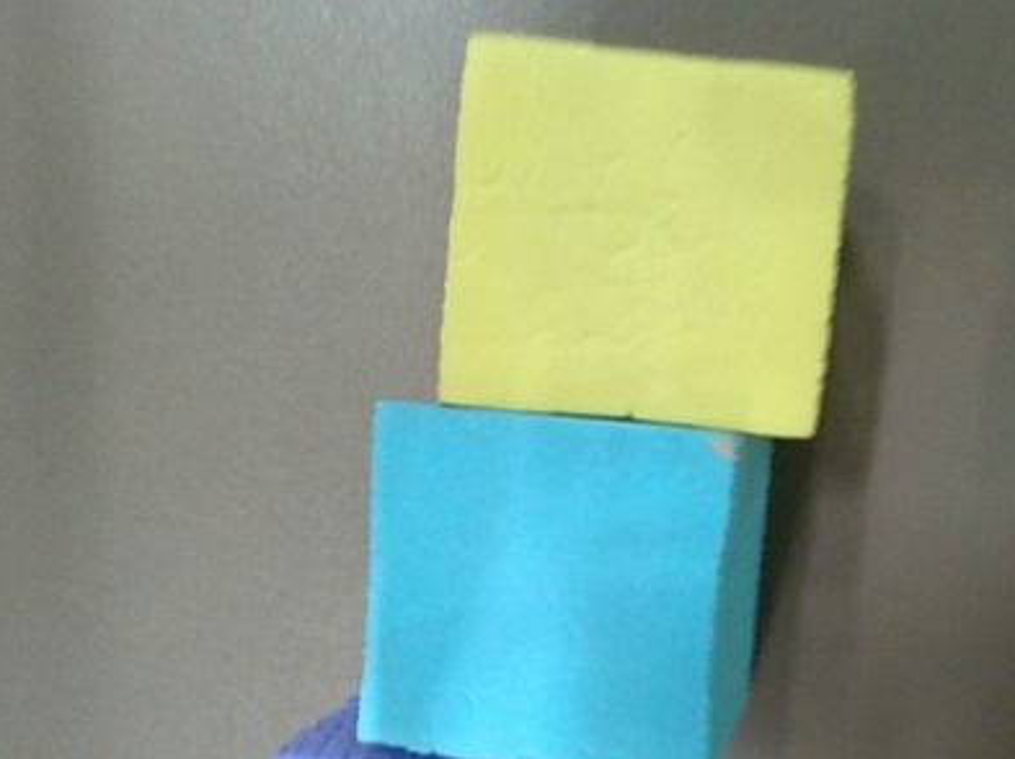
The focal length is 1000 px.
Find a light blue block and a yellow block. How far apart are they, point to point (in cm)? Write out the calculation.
Light blue block: pixel (561, 558), depth: about 16.7 cm
Yellow block: pixel (646, 197), depth: about 16.5 cm
Gap across the image: about 6.1 cm
Depth gap = 16.7 - 16.5 = 0.2 cm
Distance = sqrt(gap across the image^2 + depth gap^2) = sqrt(6.1^2 + 0.2^2) = 6.1 cm
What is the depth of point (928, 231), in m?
0.218
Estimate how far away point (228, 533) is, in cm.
23.1
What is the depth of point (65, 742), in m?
0.239
